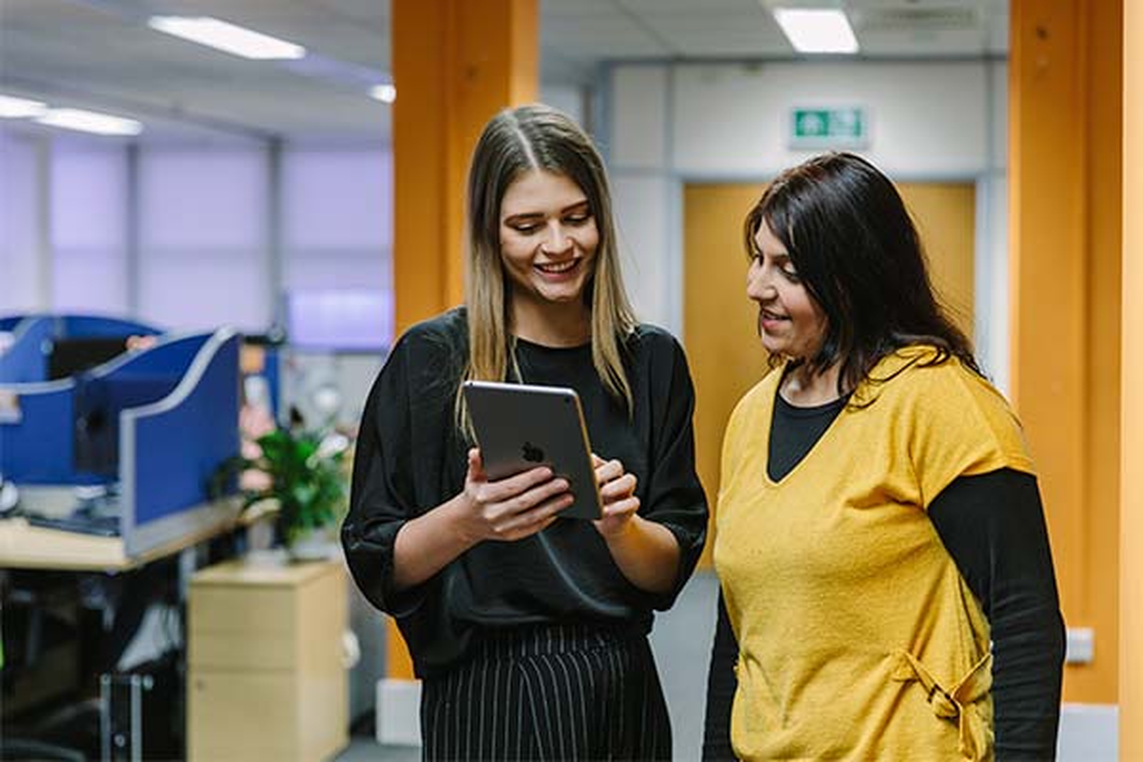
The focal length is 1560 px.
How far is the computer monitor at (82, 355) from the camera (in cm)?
518.0
